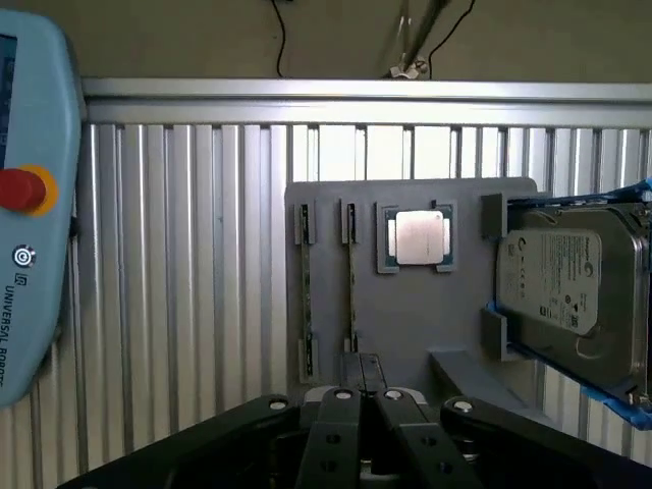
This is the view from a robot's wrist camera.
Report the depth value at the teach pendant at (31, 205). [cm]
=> 28.1
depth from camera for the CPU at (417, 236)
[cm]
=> 31.7
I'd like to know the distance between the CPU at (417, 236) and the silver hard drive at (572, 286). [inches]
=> 4.5
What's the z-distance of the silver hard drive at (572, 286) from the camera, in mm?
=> 232
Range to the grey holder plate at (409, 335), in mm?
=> 336
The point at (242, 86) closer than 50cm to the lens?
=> Yes.
